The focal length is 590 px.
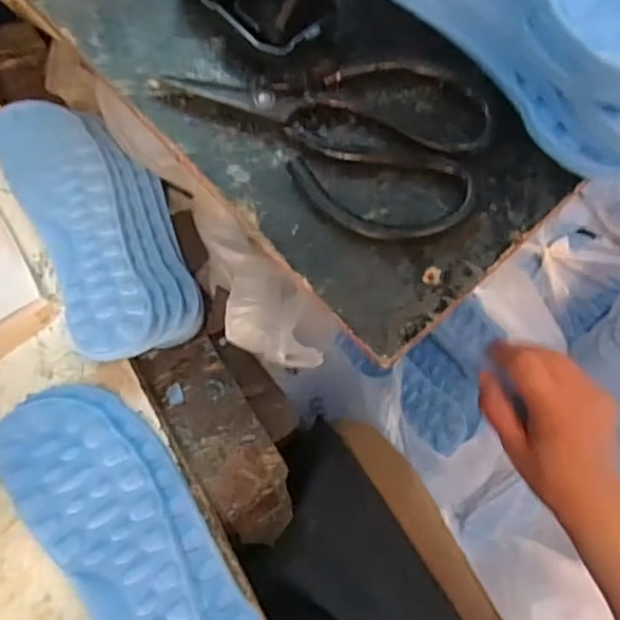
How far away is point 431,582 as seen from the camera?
1.404 ft

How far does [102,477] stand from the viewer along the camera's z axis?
1.336ft

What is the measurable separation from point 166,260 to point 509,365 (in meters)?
0.273

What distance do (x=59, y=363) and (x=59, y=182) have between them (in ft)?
0.471

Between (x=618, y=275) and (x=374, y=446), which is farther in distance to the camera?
(x=618, y=275)

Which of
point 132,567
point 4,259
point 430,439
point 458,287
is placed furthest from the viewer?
point 430,439

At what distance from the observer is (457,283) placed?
281 millimetres

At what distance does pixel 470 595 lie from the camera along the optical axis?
0.449 m

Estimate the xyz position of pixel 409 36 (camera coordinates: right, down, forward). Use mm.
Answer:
(56, -153, 324)

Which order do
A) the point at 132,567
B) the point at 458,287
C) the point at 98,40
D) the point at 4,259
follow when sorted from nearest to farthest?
the point at 458,287 < the point at 98,40 < the point at 132,567 < the point at 4,259

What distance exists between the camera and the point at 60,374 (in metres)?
0.454

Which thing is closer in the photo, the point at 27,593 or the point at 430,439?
the point at 27,593

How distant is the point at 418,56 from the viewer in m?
0.318

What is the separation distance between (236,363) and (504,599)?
484 mm

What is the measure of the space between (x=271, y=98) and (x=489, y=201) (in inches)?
4.90

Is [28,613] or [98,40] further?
[28,613]

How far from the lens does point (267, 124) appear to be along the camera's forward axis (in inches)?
12.36

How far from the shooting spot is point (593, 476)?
1.232 feet

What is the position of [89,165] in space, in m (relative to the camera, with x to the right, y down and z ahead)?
(-0.179, -0.119, 0.481)

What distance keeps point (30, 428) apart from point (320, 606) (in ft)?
0.779

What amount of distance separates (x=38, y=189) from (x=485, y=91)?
35.0 centimetres

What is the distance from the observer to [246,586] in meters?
0.403

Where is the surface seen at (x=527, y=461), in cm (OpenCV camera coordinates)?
(14.2, 9.8, 39.0)
